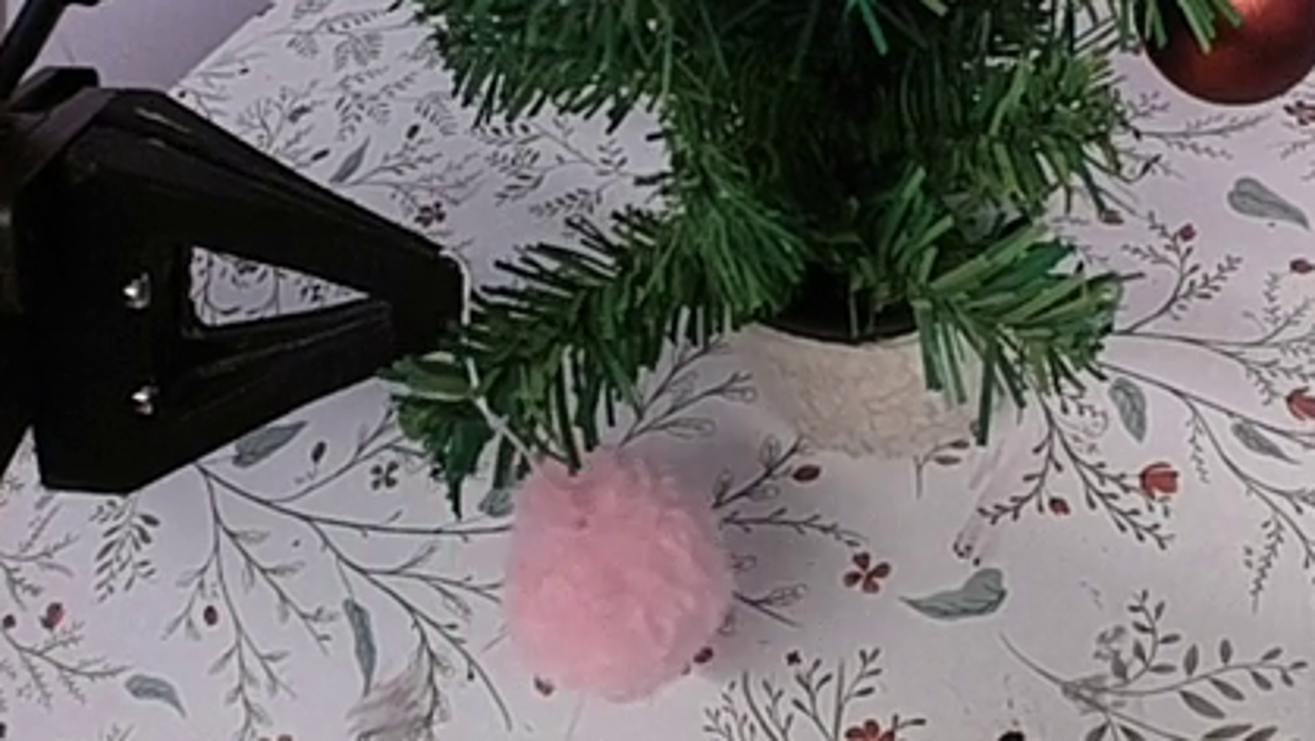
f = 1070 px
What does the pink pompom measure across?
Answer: That'd be about 5.2 cm.
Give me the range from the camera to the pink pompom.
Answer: Roughly 23.7 cm.
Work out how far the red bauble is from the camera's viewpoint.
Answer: Close to 21.1 cm.
